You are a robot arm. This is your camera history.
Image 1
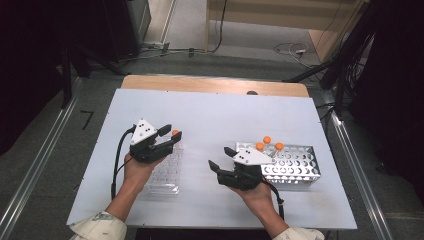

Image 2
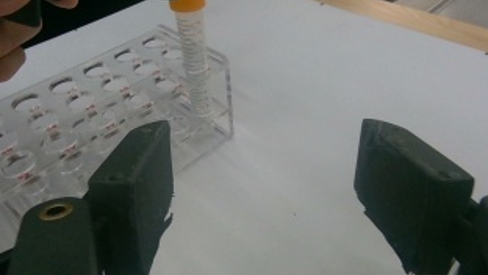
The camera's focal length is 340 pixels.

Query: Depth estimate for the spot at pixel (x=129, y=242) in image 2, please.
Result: 2.9in
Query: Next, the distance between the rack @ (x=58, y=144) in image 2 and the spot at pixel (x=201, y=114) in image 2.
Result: 3.8in
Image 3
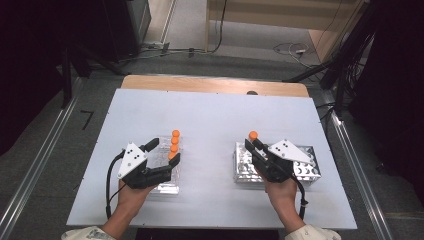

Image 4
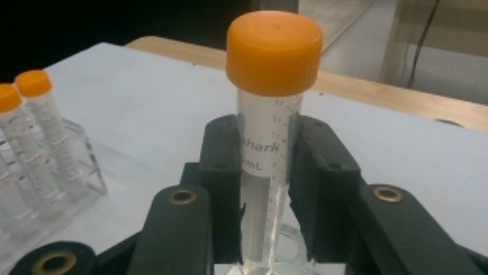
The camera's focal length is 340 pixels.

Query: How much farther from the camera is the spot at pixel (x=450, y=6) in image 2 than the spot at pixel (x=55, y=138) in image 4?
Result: 69.5in
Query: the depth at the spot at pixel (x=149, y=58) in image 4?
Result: 21.4in
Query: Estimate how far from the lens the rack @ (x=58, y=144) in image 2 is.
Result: 7.2in
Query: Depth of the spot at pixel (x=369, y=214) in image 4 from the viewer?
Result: 2.6in
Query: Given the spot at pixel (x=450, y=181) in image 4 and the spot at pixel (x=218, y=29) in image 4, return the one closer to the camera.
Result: The spot at pixel (x=450, y=181) in image 4
